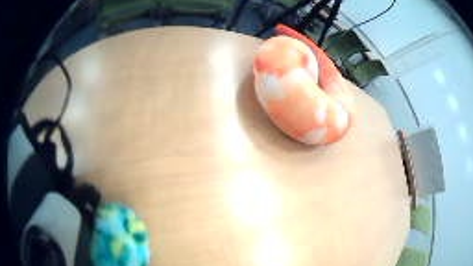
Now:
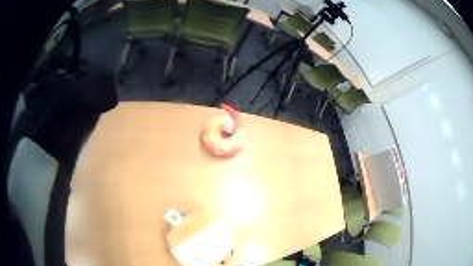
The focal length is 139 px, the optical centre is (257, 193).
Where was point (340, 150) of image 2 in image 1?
hidden
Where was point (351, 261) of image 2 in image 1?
[400, 259]
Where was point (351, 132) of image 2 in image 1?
hidden
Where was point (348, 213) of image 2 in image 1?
hidden
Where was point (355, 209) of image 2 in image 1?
hidden
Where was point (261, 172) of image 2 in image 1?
[365, 171]
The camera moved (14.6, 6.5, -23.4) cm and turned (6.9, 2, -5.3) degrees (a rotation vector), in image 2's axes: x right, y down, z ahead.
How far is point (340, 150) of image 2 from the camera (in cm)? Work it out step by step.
In image 1: hidden, so can't triangulate
Estimated depth ≈ 220.6 cm
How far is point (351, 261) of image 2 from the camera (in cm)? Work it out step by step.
In image 1: (400, 259)
Lens distortion: too large to triangulate
Estimated depth ≈ 73.4 cm
